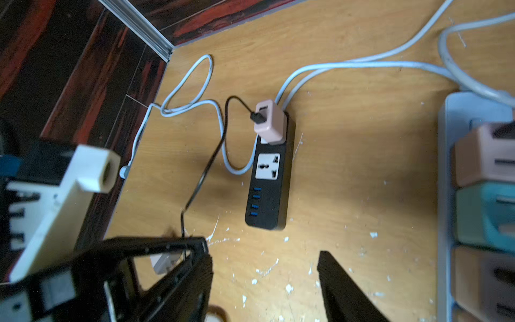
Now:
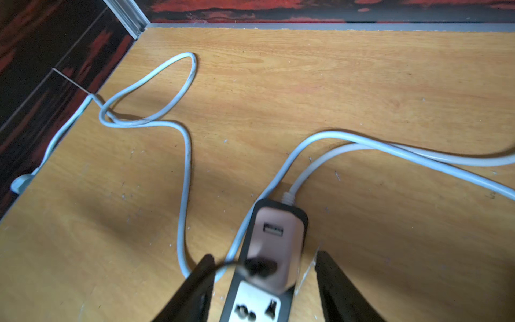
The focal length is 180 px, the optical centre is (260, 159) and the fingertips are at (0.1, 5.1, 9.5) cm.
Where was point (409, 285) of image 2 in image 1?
[352, 134]
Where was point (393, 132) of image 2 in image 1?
[340, 55]
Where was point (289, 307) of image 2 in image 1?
[284, 157]
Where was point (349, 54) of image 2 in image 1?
[310, 16]
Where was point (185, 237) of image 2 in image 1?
[227, 156]
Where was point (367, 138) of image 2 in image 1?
[323, 64]
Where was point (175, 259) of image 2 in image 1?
[224, 167]
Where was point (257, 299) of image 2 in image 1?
[268, 158]
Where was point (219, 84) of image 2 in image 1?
[229, 68]
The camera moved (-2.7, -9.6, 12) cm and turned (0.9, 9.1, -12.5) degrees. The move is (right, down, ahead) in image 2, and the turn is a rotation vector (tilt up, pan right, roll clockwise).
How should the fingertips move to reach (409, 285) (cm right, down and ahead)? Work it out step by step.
Match in image 1: (352, 134)
Lens distortion: small, but non-square pixels can throw off triangulation
Depth by eye ≈ 13.9 cm
Right of the camera ≈ 11.5 cm
Down from the camera ≈ 9.1 cm
From the fingertips = (right, down, depth) − fingertips = (11.5, 9.1, 13.9) − (0.1, 5.1, 9.5) = (11.4, 4.0, 4.4) cm
Would the fingertips close on that exact spot? no
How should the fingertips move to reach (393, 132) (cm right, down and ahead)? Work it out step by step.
Match in image 1: (340, 55)
Lens distortion: small
Without the rotation = (340, 55) rotated by (-0.9, -9.1, 12.5) degrees = (326, 80)
Disparity in x = 326 − 393 = -67 px
Pixels from centre = 326 − 260 = 66 px
Depth = (focal length × move right − pixels from centre × move ahead) ÷ disparity = (180 × (-2.7) − 66 × 12) ÷ (-67) = (-486 − 792) ÷ (-67) = -1278 ÷ (-67) = 19.1 cm
Right of the camera ≈ 14.1 cm
Down from the camera ≈ -2.7 cm
From the fingertips = (right, down, depth) − fingertips = (14.1, -2.7, 19.1) − (0.1, 5.1, 9.5) = (14.0, -7.8, 9.6) cm
Would the fingertips close on that exact spot? no
